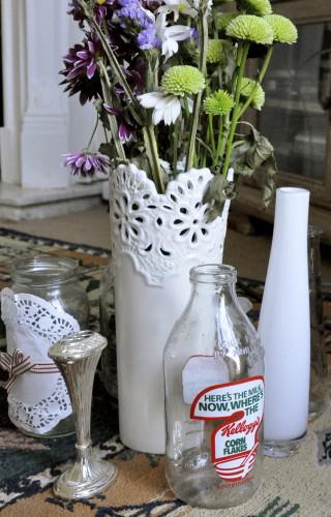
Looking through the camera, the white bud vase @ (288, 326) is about 824 millimetres away.
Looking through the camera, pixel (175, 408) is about 782 millimetres away.
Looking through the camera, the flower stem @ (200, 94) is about 763 millimetres away.
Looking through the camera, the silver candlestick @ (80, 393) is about 771 millimetres away.
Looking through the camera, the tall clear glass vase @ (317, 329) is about 899 millimetres away.
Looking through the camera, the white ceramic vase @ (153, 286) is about 805 millimetres away.
